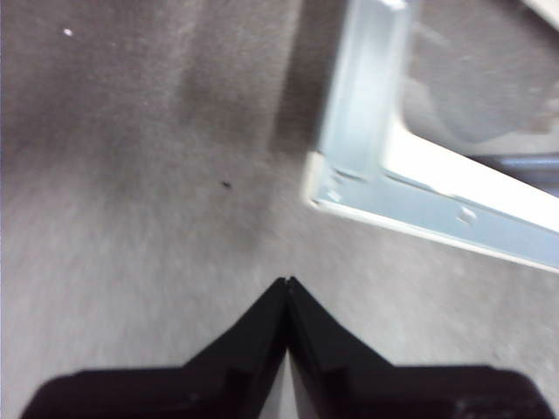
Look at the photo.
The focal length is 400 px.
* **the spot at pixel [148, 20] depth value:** 15.2 centimeters.
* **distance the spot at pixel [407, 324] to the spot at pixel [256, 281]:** 10.5 centimeters.
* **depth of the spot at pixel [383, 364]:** 7.7 centimeters.
